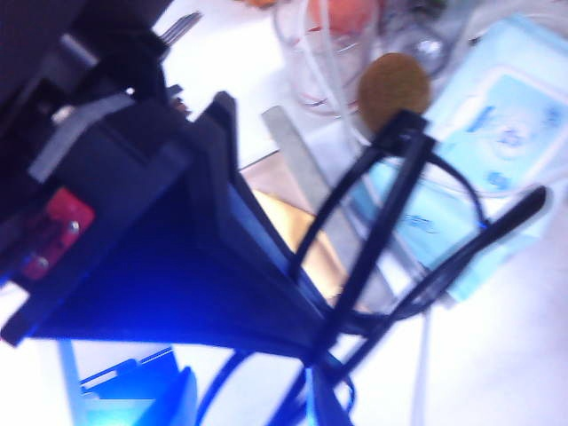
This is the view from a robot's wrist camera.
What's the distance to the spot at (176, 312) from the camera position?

about 10.3 centimeters

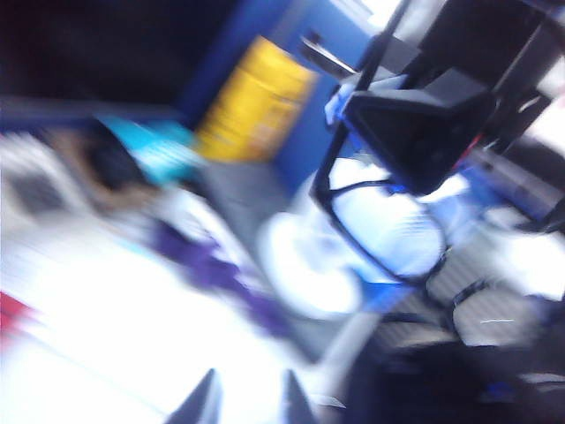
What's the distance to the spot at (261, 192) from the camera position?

about 82.5 centimeters

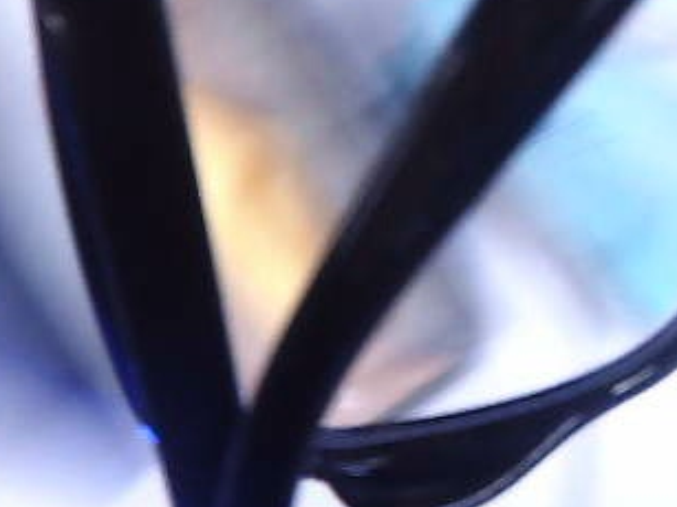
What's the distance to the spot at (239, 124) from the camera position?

about 33.9 centimeters

